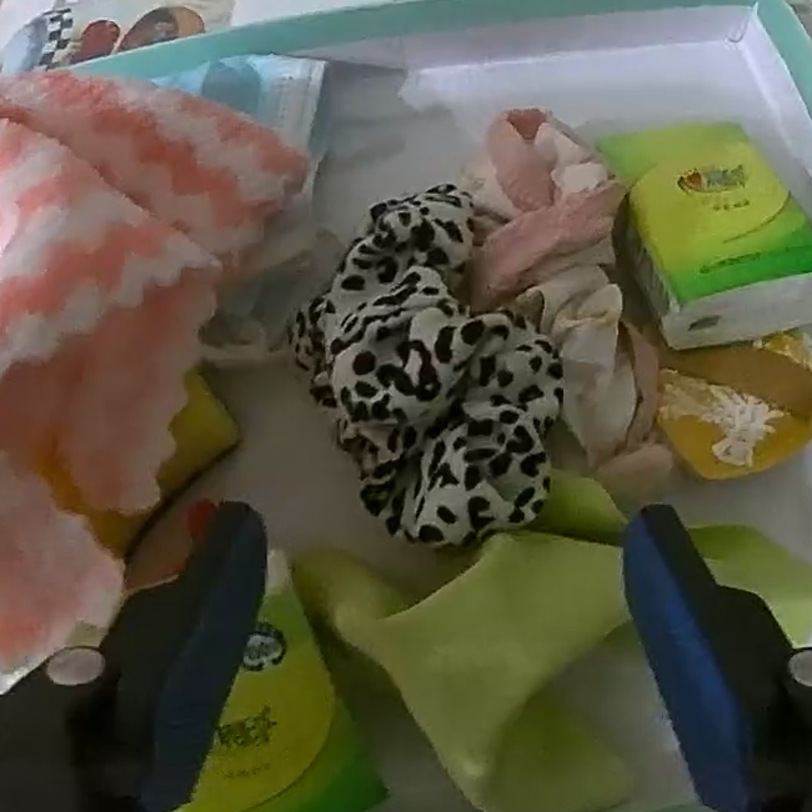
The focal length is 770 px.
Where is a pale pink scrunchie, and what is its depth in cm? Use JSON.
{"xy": [550, 211], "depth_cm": 17.7}
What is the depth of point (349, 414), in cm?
15.3
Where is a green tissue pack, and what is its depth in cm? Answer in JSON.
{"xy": [725, 236], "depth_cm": 17.5}
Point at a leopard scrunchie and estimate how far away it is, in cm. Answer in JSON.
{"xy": [425, 361], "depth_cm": 15.1}
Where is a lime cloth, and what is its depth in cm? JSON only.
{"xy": [525, 661], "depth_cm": 13.6}
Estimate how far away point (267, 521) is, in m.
0.192
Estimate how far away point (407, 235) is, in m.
0.173
